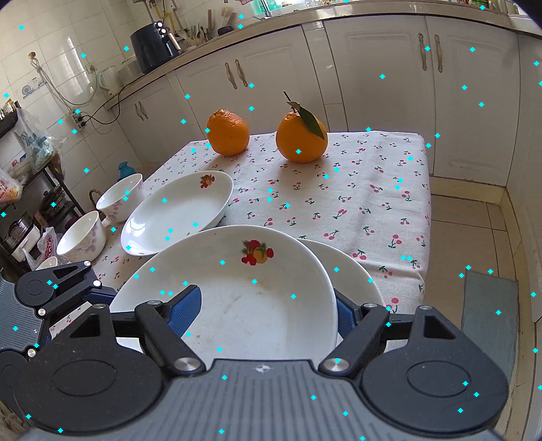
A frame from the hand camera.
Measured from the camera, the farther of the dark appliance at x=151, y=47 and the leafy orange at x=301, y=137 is the dark appliance.
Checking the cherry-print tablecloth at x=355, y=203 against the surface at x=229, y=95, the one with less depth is the cherry-print tablecloth at x=355, y=203.
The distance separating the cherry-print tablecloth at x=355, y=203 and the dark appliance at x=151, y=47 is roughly 149.3 cm.
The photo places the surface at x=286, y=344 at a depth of 13.4 cm.
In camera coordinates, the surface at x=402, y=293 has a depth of 18.6 cm.
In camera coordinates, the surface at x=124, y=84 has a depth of 142.1 cm.
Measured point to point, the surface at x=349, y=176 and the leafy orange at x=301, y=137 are 8.7 cm apart.
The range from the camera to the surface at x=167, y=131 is 149.7 cm.
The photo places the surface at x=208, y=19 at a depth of 117.9 cm.
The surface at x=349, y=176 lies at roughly 32.7 cm from the camera.
